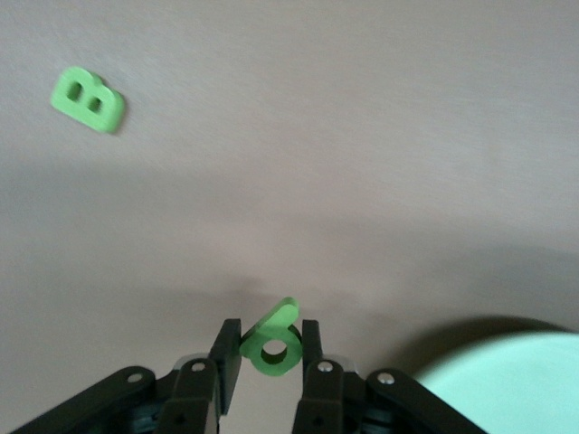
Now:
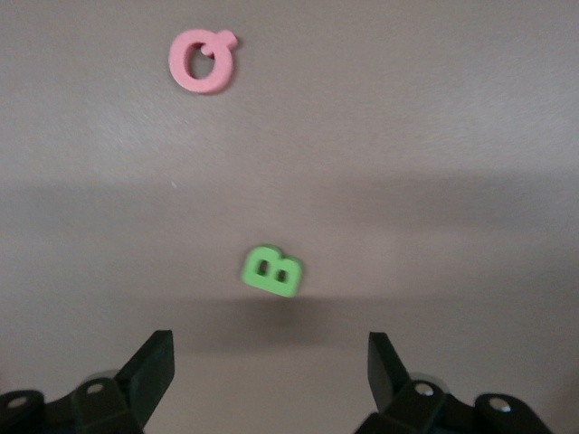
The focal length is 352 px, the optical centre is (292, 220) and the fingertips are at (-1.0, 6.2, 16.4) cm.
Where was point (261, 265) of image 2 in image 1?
[74, 88]
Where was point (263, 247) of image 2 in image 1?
[80, 68]
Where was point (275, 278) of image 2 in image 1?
[87, 106]
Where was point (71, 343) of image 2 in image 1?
out of view
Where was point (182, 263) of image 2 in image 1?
out of view
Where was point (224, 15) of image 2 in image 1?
out of view
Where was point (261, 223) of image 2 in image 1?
[84, 45]
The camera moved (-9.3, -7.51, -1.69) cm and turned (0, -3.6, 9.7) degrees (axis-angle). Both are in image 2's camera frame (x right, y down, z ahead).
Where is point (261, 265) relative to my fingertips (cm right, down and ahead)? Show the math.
In image 1: (74, 88)
Lens distortion: small
With the camera's turn undone = (74, 88) rotated by (0, 3.6, -9.7) degrees = (85, 128)
Shift in x = 85 - 261 = -176 px
Pixels from centre = 85 - 292 = -207 px
Depth = (focal length · move right - pixels from centre · move ahead) / shift = (352 · (-9.3) - (-207) · (-1.69)) / (-176) = (-3273.6 - 349.83) / (-176) = -3623.43 / (-176) = 20.6 cm
Right of the camera = (x - centre x) · depth / focal length = (261 - 292) · 20.6 / 352 = -1.8 cm
Down from the camera = (y - centre y) · depth / focal length = (265 - 220) · 20.6 / 352 = 2.6 cm
From the fingertips = (right, down, depth) - fingertips = (-1.8, 2.6, 20.6) - (-1.0, 6.2, 16.4) = (-0.8, -3.6, 4.2) cm
Between the fingers? no
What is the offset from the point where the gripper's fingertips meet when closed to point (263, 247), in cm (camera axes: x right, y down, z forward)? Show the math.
In image 1: (80, 68)
Lens distortion: small
With the camera's turn undone = (80, 68) rotated by (0, 3.6, -9.7) degrees = (88, 108)
Shift in x = 88 - 263 = -175 px
Pixels from centre = 88 - 292 = -204 px
Depth = (focal length · move right - pixels from centre · move ahead) / shift = (352 · (-9.3) - (-204) · (-1.69)) / (-175) = (-3273.6 - 344.76) / (-175) = -3618.36 / (-175) = 20.7 cm
Right of the camera = (x - centre x) · depth / focal length = (263 - 292) · 20.7 / 352 = -1.7 cm
Down from the camera = (y - centre y) · depth / focal length = (247 - 220) · 20.7 / 352 = 1.6 cm
From the fingertips = (right, down, depth) - fingertips = (-1.7, 1.6, 20.7) - (-1.0, 6.2, 16.4) = (-0.7, -4.6, 4.3) cm
Between the fingers? no
